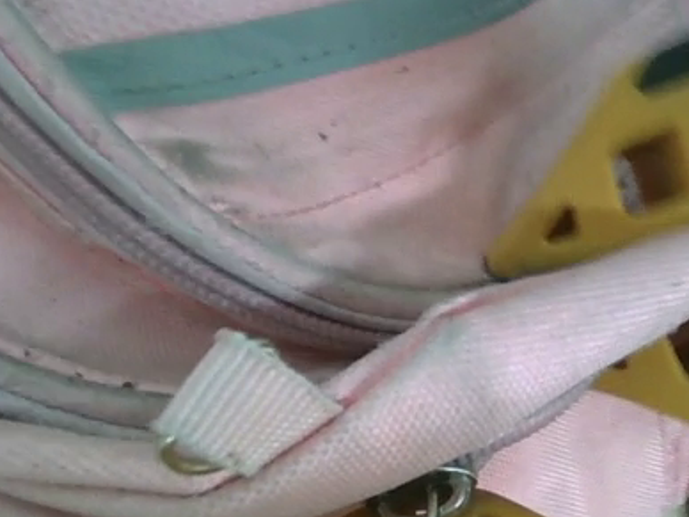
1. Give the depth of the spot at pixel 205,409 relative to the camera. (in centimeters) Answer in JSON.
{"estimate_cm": 7.1}
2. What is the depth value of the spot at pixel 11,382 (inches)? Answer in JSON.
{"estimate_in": 3.4}
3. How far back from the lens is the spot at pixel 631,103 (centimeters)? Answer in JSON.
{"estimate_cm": 9.1}
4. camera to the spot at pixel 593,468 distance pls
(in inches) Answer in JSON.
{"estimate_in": 4.8}
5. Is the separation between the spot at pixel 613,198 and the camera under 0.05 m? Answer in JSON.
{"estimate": false}
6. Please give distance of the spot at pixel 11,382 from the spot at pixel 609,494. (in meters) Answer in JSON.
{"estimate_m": 0.101}
